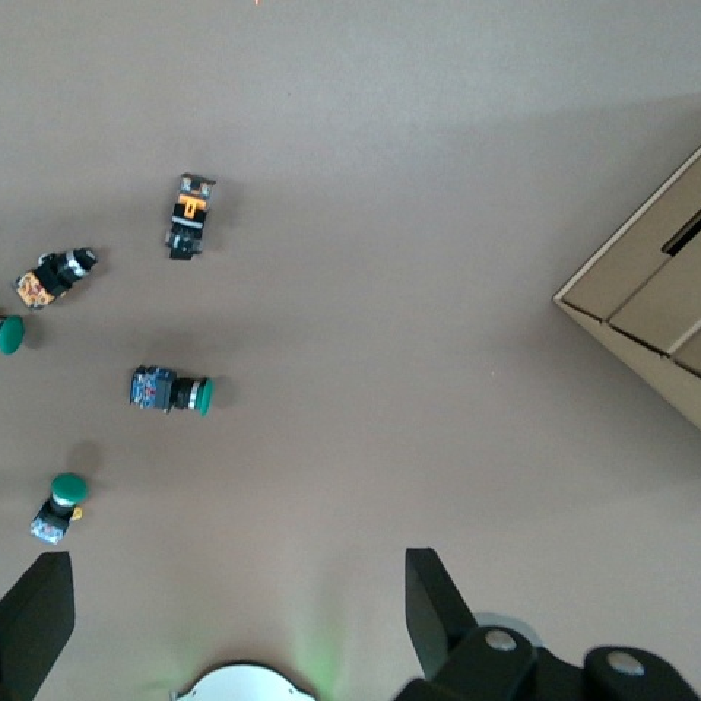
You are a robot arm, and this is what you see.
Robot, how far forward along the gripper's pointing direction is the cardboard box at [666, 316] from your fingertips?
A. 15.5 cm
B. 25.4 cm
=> B.
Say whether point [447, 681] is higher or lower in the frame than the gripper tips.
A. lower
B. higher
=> A.
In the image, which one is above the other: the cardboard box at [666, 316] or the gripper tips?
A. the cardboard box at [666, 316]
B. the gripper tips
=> A.
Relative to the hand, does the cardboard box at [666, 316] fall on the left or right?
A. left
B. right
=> B.
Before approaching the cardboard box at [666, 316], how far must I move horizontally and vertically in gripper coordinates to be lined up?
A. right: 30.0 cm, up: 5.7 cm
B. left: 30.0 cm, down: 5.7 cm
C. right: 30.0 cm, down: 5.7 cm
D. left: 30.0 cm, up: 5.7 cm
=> A.
